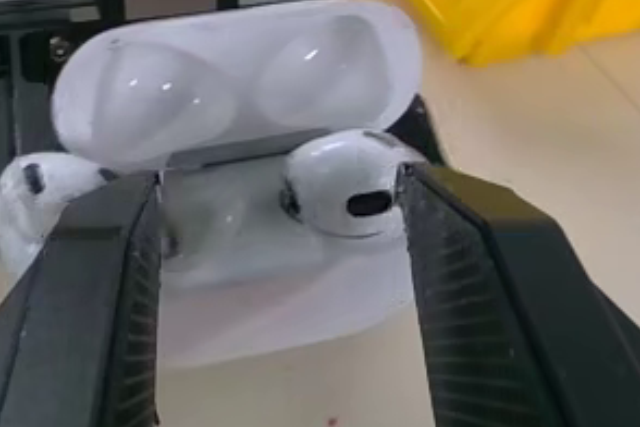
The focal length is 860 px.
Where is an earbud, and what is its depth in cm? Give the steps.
Pixel: (342, 175)
Endpoints: (353, 131), (353, 236)
Span in the image = 236 - 131 = 105 px
True span: about 1.7 cm
Depth = focal length * true span / span in the image = 860 * 1.7 / 105 = 13.9 cm
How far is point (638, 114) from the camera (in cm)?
38.2
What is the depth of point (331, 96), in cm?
13.3
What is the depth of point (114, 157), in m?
0.129
